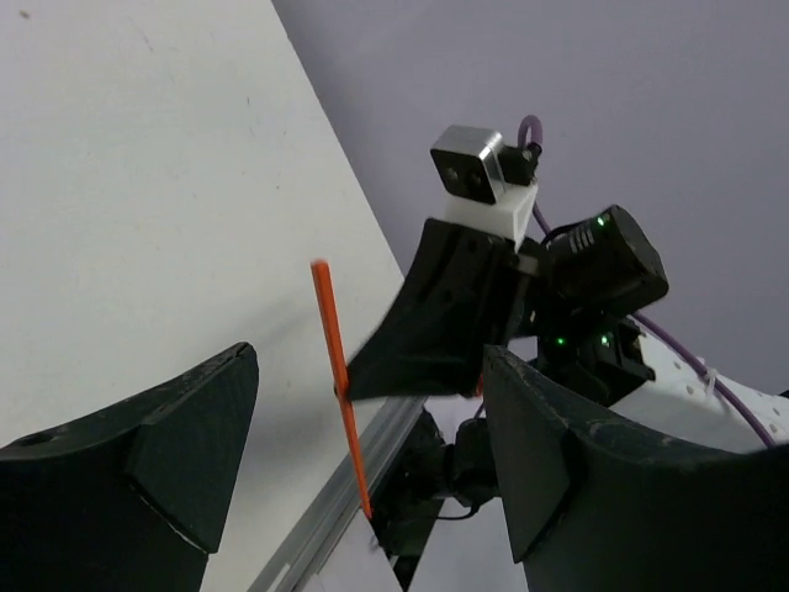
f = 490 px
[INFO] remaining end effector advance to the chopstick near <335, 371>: 53 mm
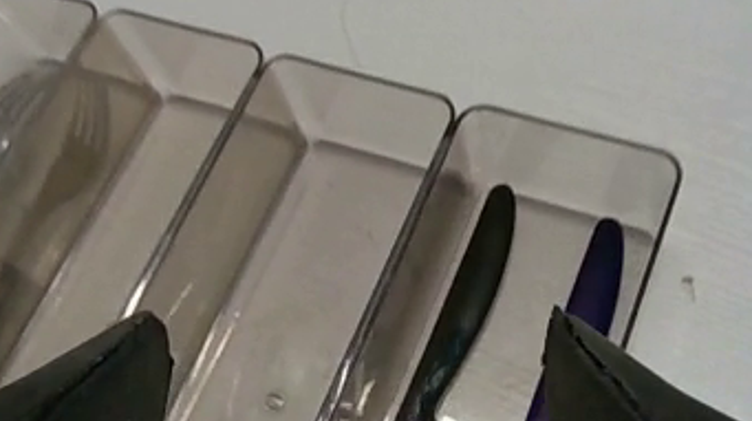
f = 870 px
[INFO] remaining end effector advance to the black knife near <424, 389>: 78 mm
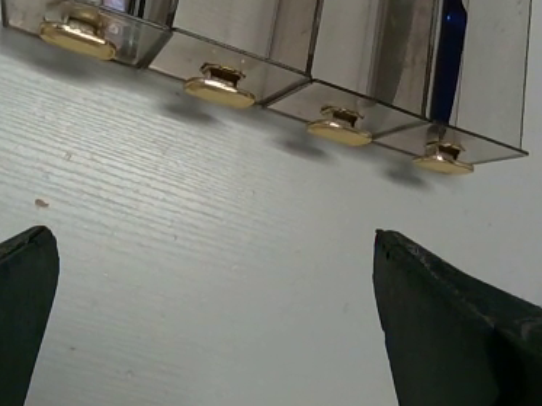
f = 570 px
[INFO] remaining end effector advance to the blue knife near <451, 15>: 287 mm
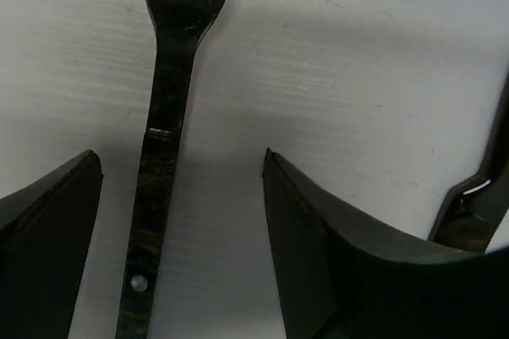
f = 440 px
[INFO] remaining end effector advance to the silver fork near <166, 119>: 7 mm
